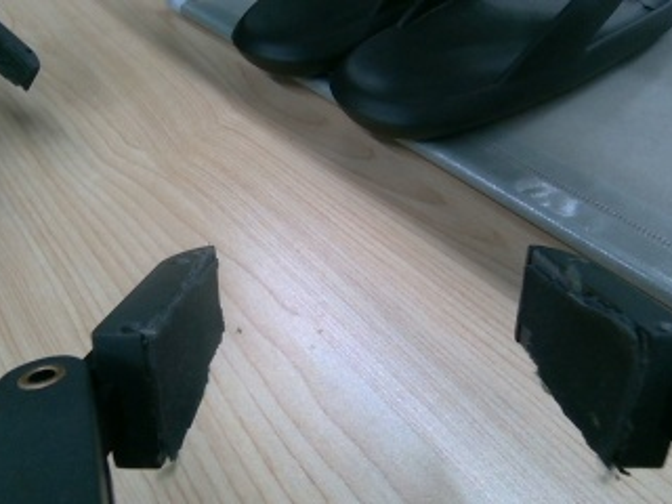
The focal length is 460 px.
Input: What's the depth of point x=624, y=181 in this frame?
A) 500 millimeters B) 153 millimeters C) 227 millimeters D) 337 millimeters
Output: C
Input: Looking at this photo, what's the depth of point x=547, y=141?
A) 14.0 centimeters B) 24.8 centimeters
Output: B
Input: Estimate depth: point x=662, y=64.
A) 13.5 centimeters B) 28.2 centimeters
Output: B
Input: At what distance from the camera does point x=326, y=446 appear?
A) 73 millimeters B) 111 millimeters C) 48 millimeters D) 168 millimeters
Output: D
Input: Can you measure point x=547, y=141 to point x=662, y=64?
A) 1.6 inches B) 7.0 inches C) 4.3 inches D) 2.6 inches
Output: C
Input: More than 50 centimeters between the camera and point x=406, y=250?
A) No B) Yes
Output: A
